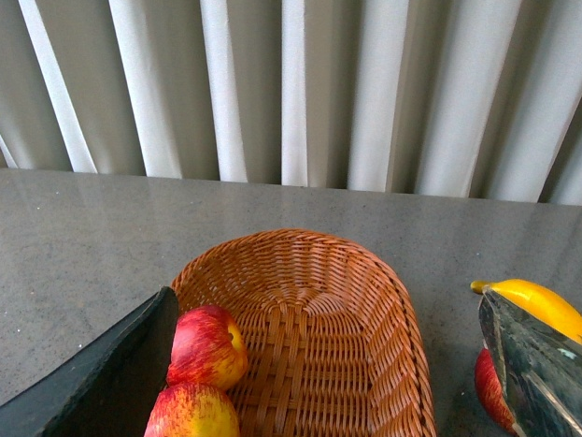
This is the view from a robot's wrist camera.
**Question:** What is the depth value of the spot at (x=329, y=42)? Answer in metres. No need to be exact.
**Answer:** About 0.55 m

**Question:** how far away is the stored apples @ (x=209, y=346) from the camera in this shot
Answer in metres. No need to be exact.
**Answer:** About 0.28 m

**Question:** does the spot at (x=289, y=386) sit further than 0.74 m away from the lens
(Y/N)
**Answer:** N

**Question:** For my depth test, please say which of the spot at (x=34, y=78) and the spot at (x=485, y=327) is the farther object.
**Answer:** The spot at (x=34, y=78)

